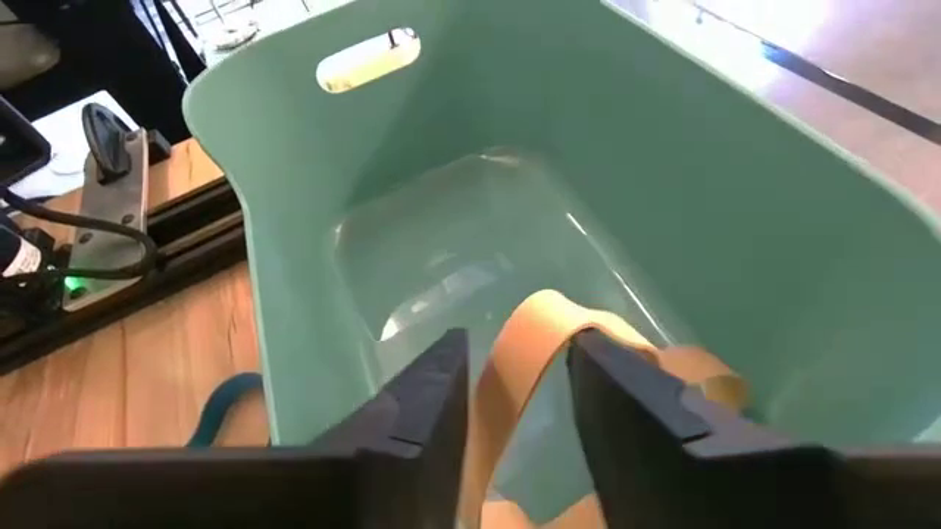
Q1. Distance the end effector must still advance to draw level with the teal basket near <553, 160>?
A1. 19.6 cm

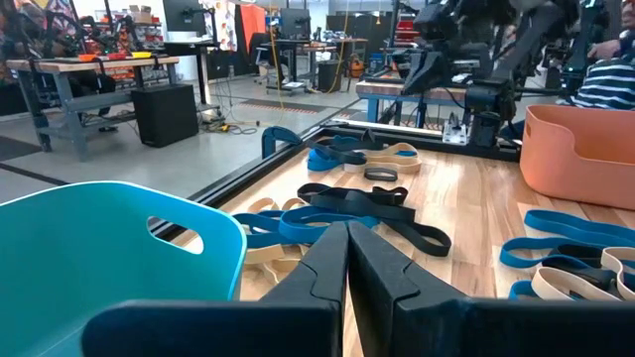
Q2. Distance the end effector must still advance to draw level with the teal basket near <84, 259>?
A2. 13.0 cm

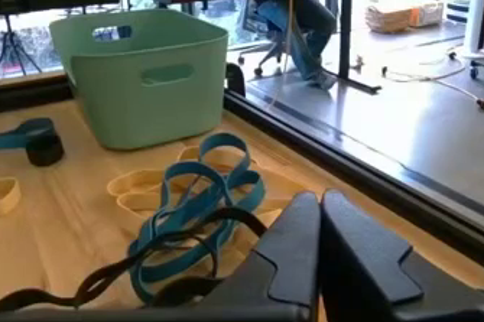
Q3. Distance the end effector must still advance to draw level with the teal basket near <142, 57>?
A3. 38.3 cm

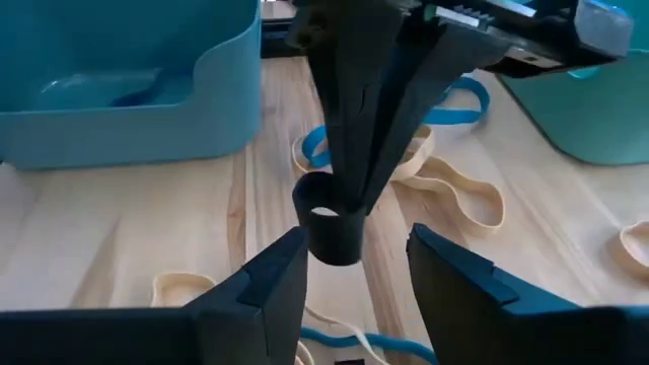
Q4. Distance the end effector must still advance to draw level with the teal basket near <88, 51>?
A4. 30.7 cm

